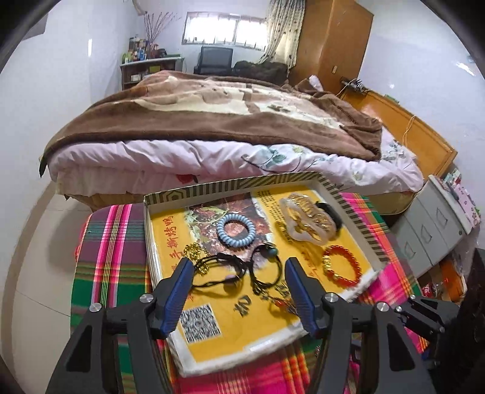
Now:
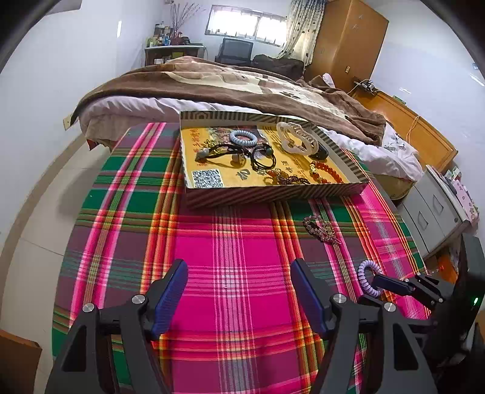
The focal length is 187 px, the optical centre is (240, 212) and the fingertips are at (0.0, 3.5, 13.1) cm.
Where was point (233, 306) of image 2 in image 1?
out of view
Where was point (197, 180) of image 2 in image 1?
[187, 328]
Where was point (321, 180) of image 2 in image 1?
[337, 279]
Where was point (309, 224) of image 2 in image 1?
[320, 351]
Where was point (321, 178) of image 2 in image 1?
[337, 276]
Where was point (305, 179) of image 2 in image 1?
[319, 286]
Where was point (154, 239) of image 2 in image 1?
out of view
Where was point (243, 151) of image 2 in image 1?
[238, 261]
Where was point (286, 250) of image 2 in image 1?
[296, 391]
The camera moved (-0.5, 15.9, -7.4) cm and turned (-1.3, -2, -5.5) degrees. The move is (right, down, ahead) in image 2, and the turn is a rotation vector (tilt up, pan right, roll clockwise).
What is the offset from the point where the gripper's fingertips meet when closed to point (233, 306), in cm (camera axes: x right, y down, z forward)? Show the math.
In image 1: out of view, so can't triangulate
Depth by eye ≈ 15.5 cm
Right of the camera ≈ -0.6 cm
Down from the camera ≈ 8.6 cm
Offset = (right, down, depth) - fingertips = (-0.6, 8.6, 15.5) - (0.0, 3.5, 13.1) = (-0.6, 5.1, 2.4) cm
Would the fingertips close on that exact spot? no
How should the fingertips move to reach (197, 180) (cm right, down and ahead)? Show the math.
In image 1: (187, 328)
Lens distortion: too large to triangulate
Depth by eye ≈ 24.6 cm
Right of the camera ≈ -5.8 cm
Down from the camera ≈ -4.3 cm
Offset = (right, down, depth) - fingertips = (-5.8, -4.3, 24.6) - (0.0, 3.5, 13.1) = (-5.8, -7.8, 11.5) cm
Would the fingertips close on that exact spot? no
